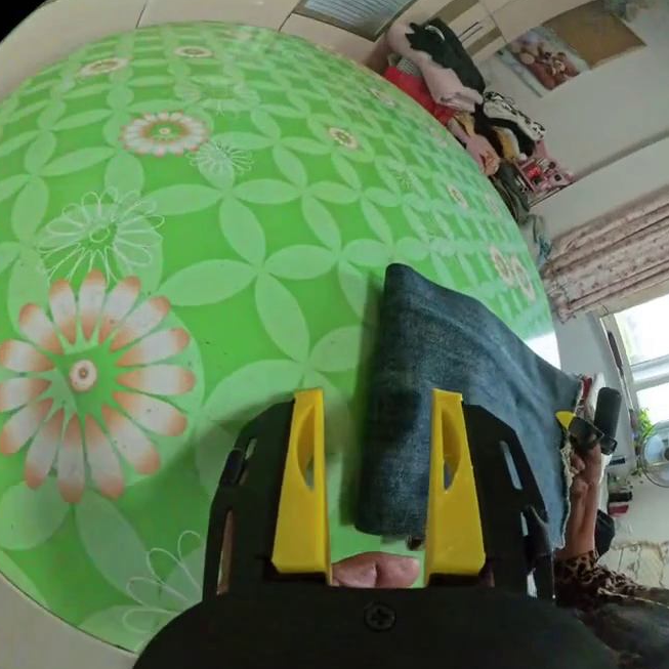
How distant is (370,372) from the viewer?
24.2 cm

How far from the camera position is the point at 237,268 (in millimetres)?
218

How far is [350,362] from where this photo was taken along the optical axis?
0.237m

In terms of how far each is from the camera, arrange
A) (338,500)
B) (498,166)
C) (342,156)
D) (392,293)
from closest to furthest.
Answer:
(338,500), (392,293), (342,156), (498,166)

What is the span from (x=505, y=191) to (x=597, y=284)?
106.8cm

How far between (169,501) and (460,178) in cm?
82.1

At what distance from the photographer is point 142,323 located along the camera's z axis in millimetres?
168

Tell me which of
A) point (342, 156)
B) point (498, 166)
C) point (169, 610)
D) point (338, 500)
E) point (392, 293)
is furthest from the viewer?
point (498, 166)

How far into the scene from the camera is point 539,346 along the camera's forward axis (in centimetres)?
53.3

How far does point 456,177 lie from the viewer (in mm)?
628

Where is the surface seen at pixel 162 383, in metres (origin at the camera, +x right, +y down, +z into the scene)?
(-0.107, 0.026, 0.160)

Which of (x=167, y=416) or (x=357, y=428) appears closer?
(x=167, y=416)

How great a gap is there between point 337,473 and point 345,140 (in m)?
0.451

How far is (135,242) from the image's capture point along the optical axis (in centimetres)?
18.4

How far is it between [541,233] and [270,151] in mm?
2393

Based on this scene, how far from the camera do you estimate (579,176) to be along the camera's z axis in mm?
1653

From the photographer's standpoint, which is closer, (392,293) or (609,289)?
(392,293)

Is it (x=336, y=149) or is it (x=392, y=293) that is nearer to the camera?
(x=392, y=293)

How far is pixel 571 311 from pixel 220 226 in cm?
271.2

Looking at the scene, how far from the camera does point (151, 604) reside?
0.323 ft

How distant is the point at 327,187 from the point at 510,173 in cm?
220.5

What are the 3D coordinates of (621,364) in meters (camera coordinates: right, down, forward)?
(2.864, 0.121, 1.970)

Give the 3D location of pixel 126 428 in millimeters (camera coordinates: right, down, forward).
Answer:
(-125, 48, 140)
